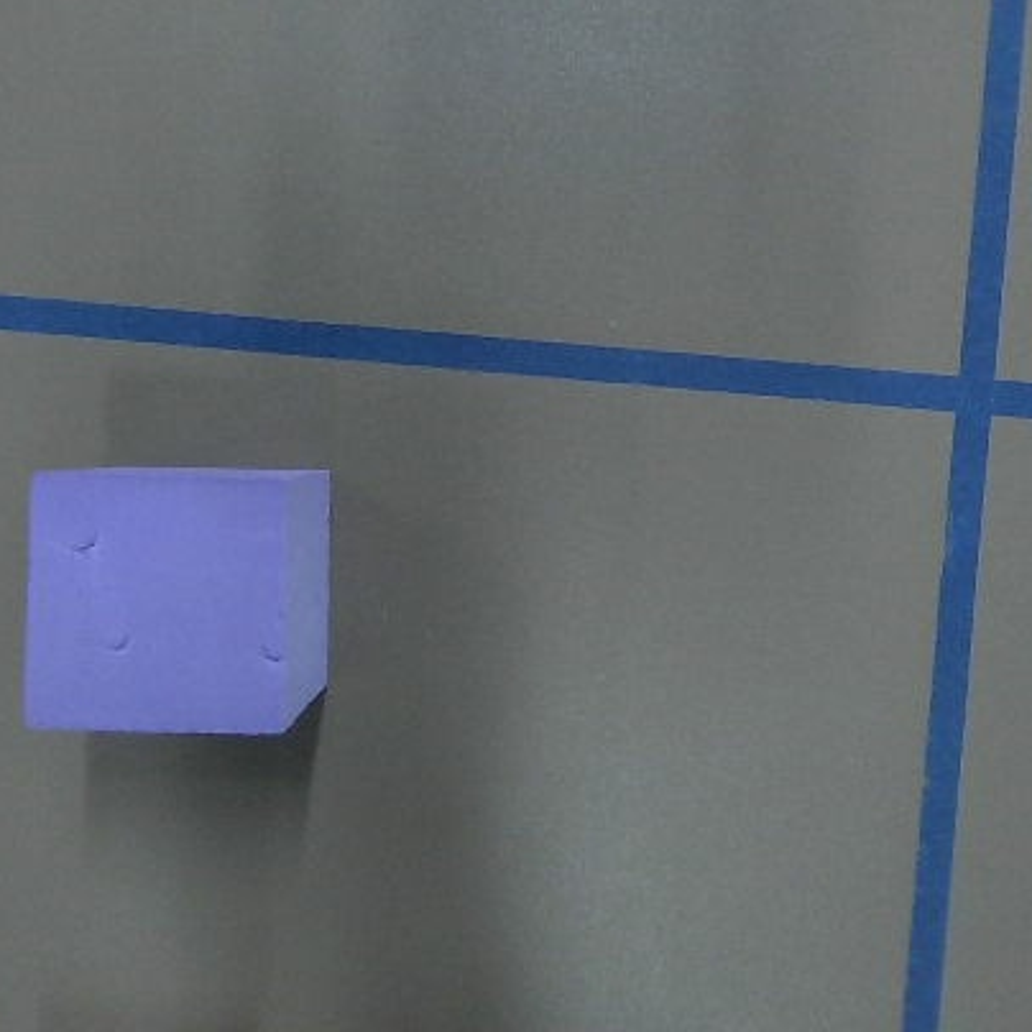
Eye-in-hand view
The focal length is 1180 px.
Prompt: Need depth of the purple block from the camera.
Response: 0.278 meters

Prompt: Could you tell me whether the purple block would fit into a gap 0.1 meters wide? Answer yes or no.
Response: yes

